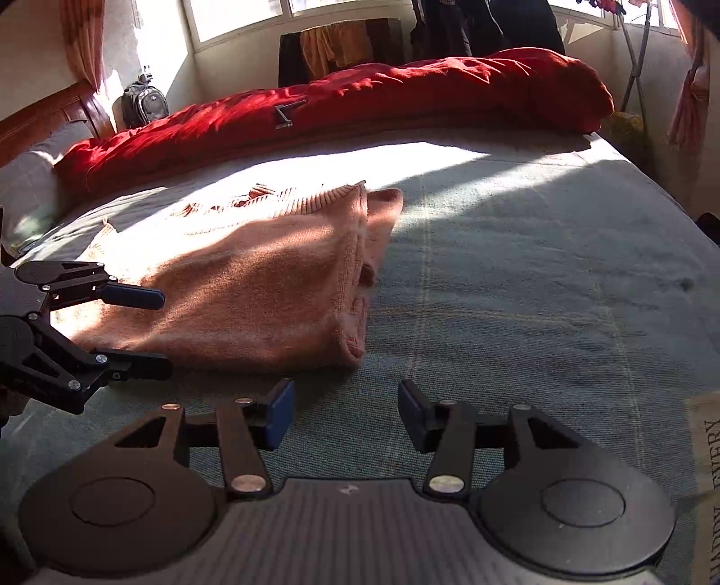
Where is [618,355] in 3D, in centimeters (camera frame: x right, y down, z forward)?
(19.4, 3.2, 18.2)

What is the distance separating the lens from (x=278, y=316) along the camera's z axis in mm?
238

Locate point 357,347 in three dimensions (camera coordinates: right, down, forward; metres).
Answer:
(0.006, 0.023, 0.209)

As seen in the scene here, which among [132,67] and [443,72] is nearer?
[443,72]

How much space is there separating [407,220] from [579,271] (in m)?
0.18

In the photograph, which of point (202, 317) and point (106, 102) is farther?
point (106, 102)

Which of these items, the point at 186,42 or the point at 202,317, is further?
the point at 186,42

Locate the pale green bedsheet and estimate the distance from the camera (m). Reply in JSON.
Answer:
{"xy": [518, 270], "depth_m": 0.260}

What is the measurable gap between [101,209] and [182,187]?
0.35 metres

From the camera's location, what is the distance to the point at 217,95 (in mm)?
2065

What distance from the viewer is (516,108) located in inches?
21.60

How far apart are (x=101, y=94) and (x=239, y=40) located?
1.17 metres

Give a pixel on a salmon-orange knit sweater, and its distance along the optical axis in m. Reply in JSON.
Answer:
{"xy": [270, 279], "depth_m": 0.258}

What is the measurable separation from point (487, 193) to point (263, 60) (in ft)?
7.70

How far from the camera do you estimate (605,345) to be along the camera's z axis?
0.19m

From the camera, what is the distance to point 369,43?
4.219 ft

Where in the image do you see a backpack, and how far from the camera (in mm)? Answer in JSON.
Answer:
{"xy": [144, 104], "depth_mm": 1372}

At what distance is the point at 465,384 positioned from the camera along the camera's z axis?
0.630ft

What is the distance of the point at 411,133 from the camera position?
0.59 m

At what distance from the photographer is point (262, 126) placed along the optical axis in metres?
0.68

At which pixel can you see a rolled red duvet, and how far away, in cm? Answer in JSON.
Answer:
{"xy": [360, 99], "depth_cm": 60.4}
